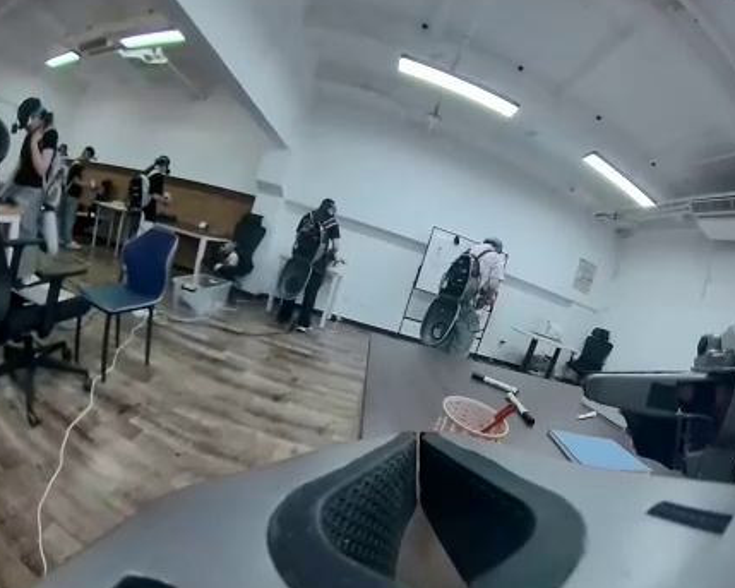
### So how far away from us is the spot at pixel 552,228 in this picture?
3.45 m

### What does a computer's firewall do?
Filters network traffic

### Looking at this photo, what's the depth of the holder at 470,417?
0.31 m

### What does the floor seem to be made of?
The floor seems to be made of wood or wood-look planks.

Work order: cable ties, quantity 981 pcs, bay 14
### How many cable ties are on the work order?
The work order lists 981 pieces.

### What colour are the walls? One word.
White

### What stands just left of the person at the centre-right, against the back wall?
A whiteboard on a stand

